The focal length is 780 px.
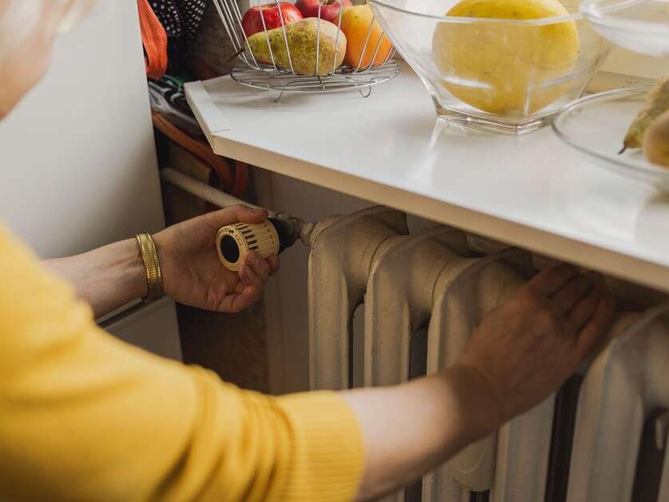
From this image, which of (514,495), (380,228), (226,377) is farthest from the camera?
(226,377)

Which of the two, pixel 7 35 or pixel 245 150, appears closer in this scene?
pixel 7 35

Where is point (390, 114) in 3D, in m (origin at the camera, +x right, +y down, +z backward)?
(0.06, -0.15, -0.85)

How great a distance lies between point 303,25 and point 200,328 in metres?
0.57

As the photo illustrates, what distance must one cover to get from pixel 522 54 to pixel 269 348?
73 cm

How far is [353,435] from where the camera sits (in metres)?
0.52

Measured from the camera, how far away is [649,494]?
83cm

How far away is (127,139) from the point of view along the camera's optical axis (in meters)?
0.96

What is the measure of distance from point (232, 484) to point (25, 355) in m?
0.15

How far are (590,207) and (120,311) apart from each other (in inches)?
25.5

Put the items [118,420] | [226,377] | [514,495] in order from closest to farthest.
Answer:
[118,420], [514,495], [226,377]

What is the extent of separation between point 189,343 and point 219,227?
1.40ft

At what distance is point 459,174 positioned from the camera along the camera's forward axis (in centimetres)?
65

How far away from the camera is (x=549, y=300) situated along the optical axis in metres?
0.62

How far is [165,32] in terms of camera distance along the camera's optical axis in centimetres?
103

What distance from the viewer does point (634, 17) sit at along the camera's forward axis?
75cm

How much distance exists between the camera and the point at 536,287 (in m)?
0.63

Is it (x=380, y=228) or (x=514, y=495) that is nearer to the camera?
(x=514, y=495)

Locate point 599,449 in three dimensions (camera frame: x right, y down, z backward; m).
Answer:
(0.22, 0.17, -0.63)

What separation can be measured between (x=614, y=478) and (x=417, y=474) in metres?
0.20

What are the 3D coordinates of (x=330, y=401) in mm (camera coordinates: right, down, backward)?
(-2, 104, -536)

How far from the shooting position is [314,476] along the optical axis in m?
0.51
